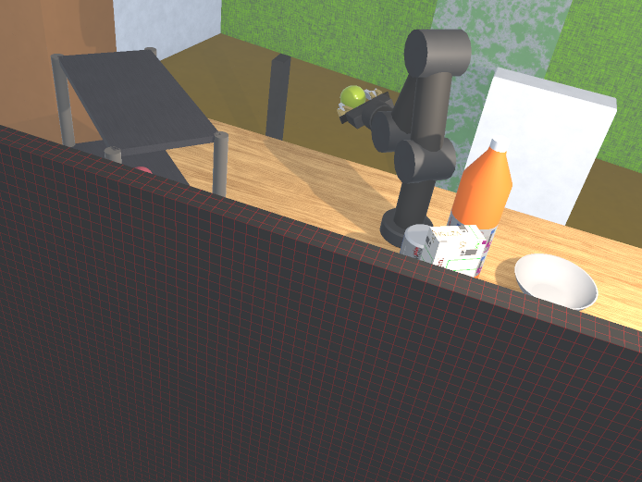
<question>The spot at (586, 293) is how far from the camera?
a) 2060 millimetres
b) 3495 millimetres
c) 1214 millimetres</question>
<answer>c</answer>
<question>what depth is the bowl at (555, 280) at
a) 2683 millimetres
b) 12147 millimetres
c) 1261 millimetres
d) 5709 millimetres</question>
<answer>c</answer>
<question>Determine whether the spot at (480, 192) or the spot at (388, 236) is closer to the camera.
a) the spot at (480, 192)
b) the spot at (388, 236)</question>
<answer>a</answer>
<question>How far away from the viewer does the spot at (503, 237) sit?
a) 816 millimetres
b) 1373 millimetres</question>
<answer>b</answer>
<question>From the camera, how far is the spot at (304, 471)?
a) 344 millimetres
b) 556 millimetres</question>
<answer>b</answer>
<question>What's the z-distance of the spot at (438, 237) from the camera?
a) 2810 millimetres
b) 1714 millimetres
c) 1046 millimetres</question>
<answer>c</answer>
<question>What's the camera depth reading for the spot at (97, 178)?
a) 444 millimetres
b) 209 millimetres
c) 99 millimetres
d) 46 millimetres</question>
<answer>a</answer>
